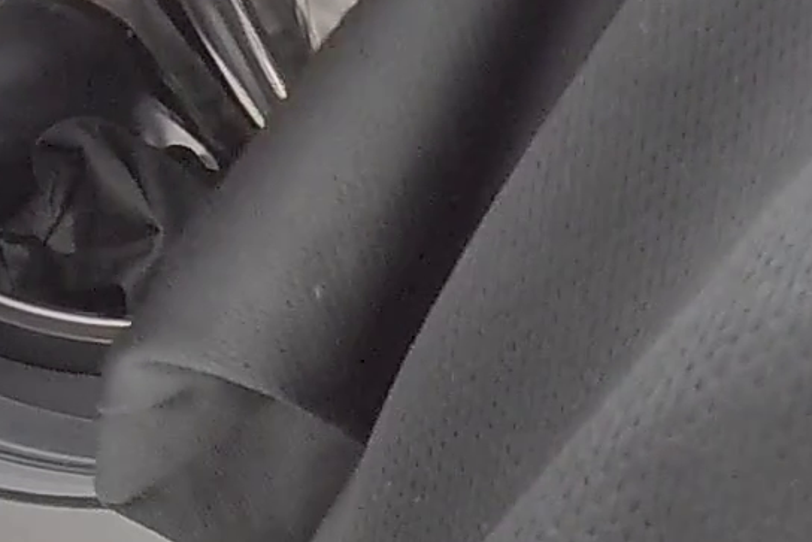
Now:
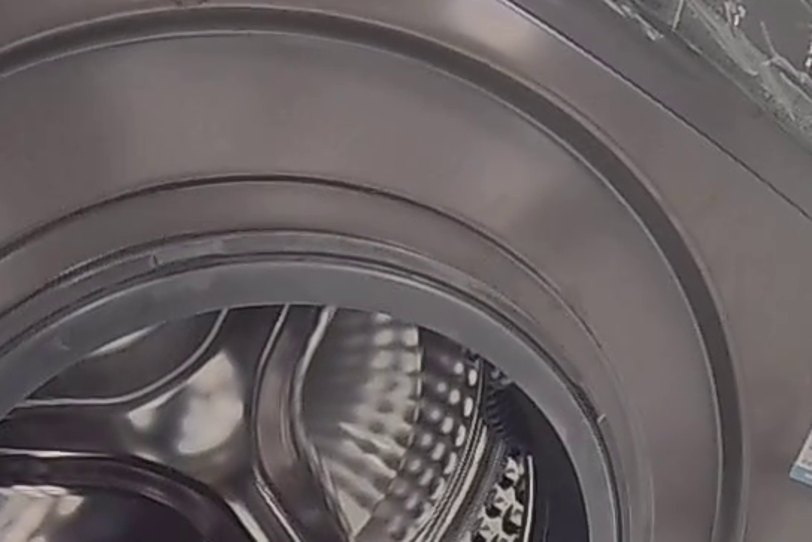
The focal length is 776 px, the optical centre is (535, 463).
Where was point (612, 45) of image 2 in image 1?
out of view
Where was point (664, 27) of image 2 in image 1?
out of view
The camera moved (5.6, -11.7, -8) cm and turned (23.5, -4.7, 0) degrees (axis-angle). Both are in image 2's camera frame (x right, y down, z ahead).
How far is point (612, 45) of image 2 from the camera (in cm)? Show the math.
In image 1: out of view, so can't triangulate
Depth by eye ≈ 25.4 cm
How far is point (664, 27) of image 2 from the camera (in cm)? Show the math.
In image 1: out of view, so can't triangulate
Depth by eye ≈ 25.7 cm
